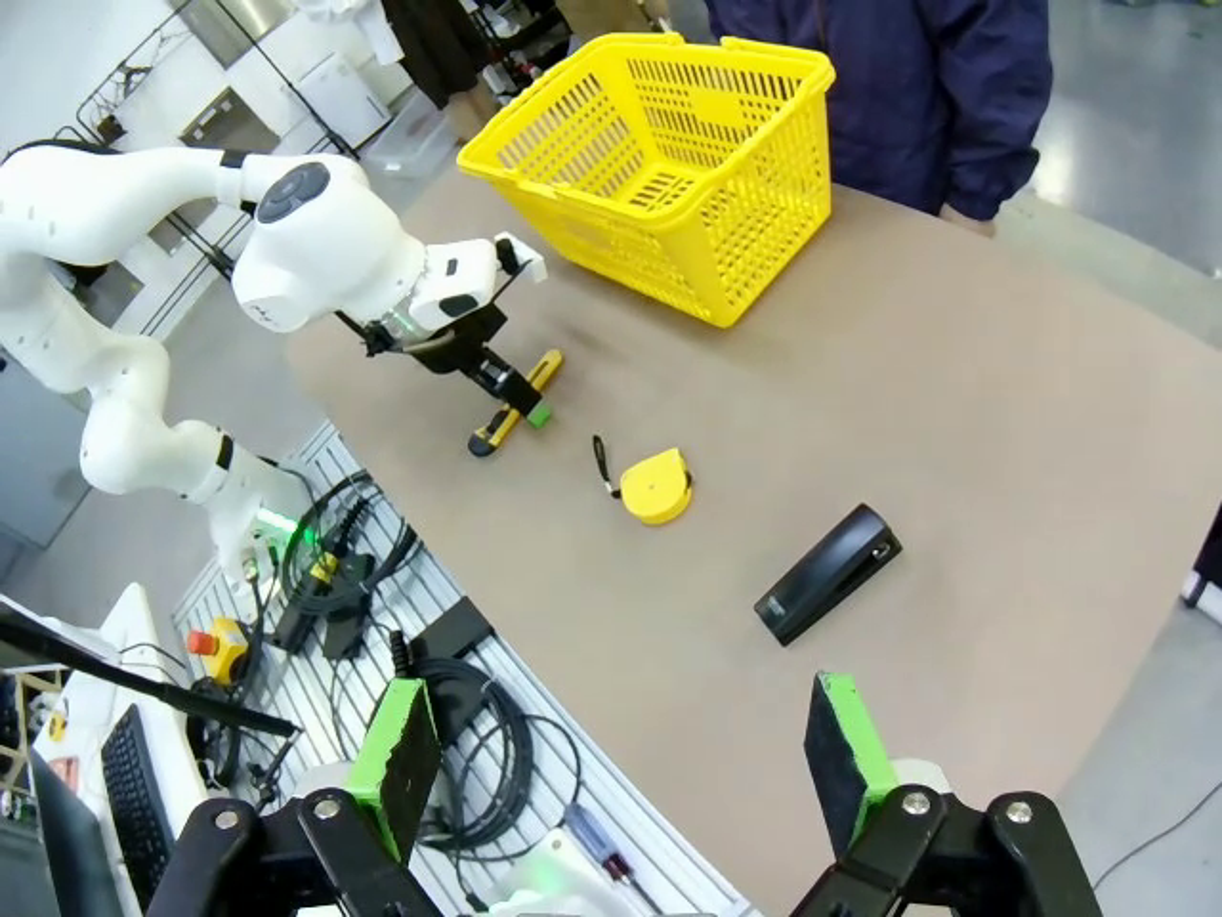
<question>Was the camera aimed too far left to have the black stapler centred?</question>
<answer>yes</answer>
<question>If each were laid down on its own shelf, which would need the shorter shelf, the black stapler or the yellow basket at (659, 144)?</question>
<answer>the black stapler</answer>
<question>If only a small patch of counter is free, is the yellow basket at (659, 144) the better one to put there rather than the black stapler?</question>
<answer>no</answer>
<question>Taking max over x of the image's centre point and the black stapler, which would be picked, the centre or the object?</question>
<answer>the object</answer>
